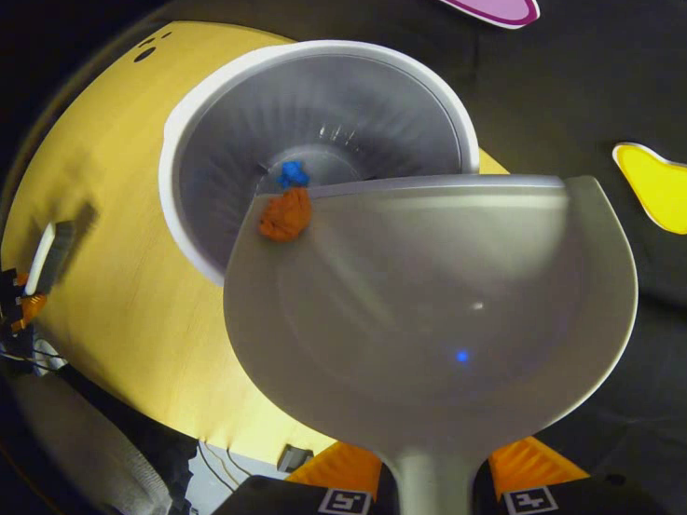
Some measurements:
1. camera to point (356,451) distance pls
Reply in plain English.
The distance between the camera and point (356,451) comes out to 96mm.
2. From the camera's point of view, which is nearer: point (668,396) or point (543,310)? Reply in plain English.
Between point (668,396) and point (543,310), the one closer to the camera is point (543,310).
3. What's the depth to point (366,207)? Reply in plain English.
The depth of point (366,207) is 180mm.
4. Find the distance between point (437,347) and the camera. Reply in plain English.
Point (437,347) appears at a camera distance of 147mm.
5. Determine whether point (557,271) is positioned at a distance of less than 200mm from the camera.
Yes.
6. how about point (631,127), is it farther than 300mm from the camera
No.
